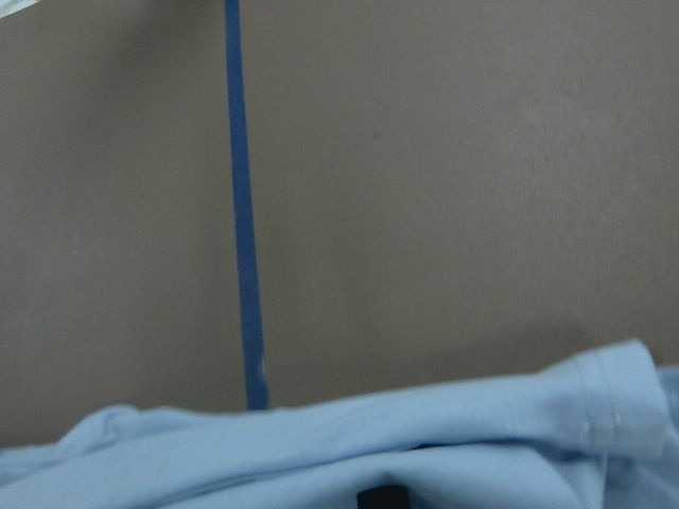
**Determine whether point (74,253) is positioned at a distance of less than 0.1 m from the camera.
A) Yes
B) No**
B

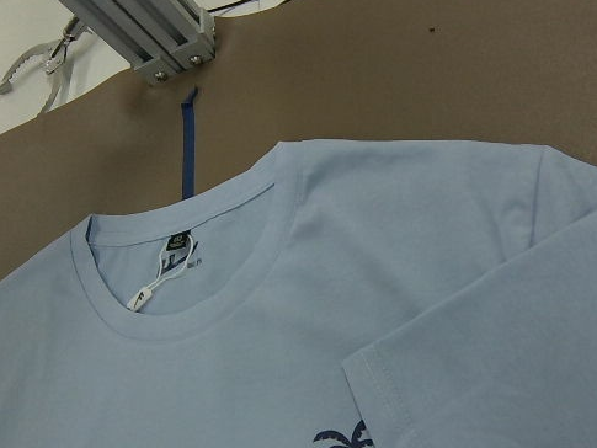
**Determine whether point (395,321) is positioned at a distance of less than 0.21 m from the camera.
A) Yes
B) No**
B

